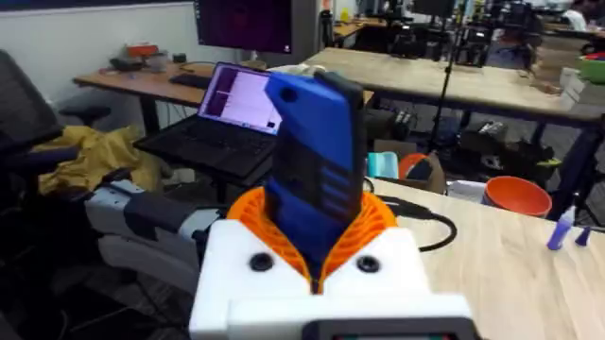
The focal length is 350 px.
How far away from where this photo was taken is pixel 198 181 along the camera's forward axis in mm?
2231

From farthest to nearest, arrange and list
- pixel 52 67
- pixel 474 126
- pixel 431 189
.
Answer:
pixel 474 126
pixel 52 67
pixel 431 189

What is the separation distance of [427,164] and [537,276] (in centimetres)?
44.8

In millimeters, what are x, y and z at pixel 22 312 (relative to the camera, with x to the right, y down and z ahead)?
(-994, 517, 1208)

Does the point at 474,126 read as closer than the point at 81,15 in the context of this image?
No

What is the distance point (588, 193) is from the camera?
6.337 feet

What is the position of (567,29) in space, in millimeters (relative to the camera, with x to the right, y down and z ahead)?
(1566, -812, 2074)

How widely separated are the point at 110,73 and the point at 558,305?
2.125 meters

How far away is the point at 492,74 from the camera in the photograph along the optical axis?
2398mm

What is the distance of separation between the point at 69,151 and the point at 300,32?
6.576 ft

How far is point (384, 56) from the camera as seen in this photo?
2694mm

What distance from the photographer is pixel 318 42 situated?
290.5cm

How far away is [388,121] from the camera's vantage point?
2614 millimetres

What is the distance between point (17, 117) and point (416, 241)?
1.735 metres

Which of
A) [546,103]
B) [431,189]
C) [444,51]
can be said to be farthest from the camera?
[444,51]

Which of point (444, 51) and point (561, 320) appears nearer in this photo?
point (561, 320)

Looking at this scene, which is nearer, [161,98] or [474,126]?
[161,98]

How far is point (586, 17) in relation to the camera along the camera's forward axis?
490.8 centimetres

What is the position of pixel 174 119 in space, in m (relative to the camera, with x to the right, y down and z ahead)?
(-0.980, -0.335, 2.563)

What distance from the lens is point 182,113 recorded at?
259.5cm

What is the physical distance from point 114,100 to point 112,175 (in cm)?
186.7

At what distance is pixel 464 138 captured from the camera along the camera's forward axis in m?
2.525

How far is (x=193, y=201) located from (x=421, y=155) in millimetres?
1434
